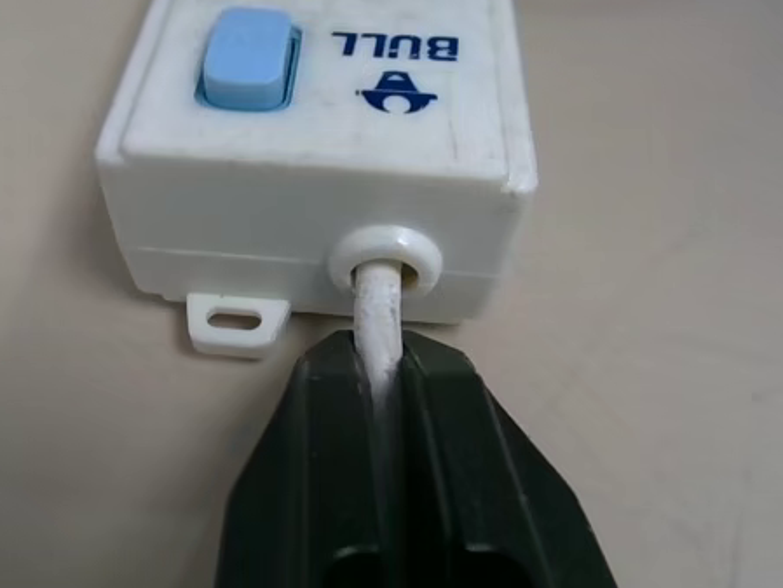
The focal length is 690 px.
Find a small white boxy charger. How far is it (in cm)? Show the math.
Position in the image: (318, 116)
Endpoints: (102, 136), (521, 75)
Size in the image = √((521 - 102)² + (136 - 75)²) = 423 px
Real size ≈ 6.1 cm
Depth = focal length · real size / size in the image = 690 · 6.1 / 423 = 10.0 cm
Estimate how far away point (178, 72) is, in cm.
10.0
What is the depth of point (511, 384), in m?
0.11
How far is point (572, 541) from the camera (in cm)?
6.2
